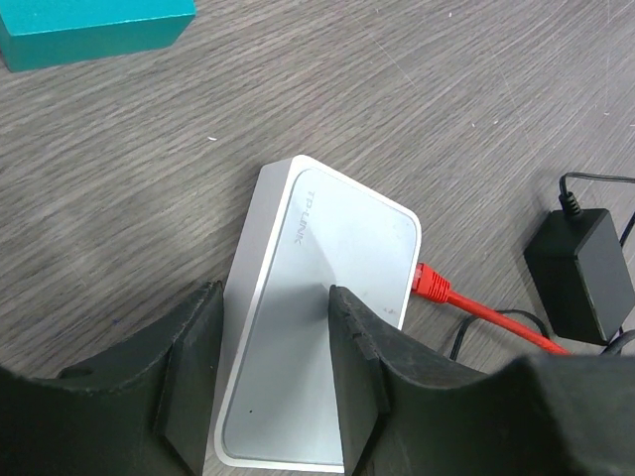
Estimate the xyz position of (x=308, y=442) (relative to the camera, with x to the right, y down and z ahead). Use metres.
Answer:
(-0.004, 0.071, 0.148)

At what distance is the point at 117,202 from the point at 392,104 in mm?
132

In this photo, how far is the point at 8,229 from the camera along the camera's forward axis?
0.112 metres

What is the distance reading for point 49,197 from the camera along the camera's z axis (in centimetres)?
11.8

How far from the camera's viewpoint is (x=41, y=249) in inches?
4.60

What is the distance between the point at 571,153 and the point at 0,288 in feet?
1.093

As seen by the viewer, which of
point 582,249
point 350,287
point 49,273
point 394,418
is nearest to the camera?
point 394,418

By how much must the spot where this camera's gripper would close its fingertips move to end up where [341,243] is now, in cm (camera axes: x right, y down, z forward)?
(2.4, -1.7, 0.5)

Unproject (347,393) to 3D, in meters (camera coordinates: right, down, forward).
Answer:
(0.007, 0.036, 0.101)

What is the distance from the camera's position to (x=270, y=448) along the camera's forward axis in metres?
0.140

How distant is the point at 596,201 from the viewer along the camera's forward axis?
328mm

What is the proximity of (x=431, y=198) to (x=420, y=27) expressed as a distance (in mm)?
84

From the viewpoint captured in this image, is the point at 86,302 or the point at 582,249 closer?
the point at 86,302

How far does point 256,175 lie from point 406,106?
0.090 m

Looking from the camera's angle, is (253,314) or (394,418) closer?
(394,418)

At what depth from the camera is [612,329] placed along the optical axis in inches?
10.49

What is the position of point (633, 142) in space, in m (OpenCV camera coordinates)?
(0.253, -0.077, 0.366)

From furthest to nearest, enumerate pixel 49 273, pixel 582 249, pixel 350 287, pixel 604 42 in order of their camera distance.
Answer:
1. pixel 604 42
2. pixel 582 249
3. pixel 350 287
4. pixel 49 273

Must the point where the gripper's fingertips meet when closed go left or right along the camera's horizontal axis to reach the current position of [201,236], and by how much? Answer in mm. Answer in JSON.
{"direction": "left", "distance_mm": 25}

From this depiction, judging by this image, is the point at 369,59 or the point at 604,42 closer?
the point at 369,59

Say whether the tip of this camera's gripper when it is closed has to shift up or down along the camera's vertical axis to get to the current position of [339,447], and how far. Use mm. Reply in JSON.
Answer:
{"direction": "down", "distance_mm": 57}

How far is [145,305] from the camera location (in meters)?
0.135

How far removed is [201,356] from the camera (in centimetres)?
10.5

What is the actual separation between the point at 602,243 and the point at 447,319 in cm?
11.1

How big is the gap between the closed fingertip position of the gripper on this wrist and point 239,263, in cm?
1.5

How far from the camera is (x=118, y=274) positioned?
130 millimetres

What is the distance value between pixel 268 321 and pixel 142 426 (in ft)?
0.258
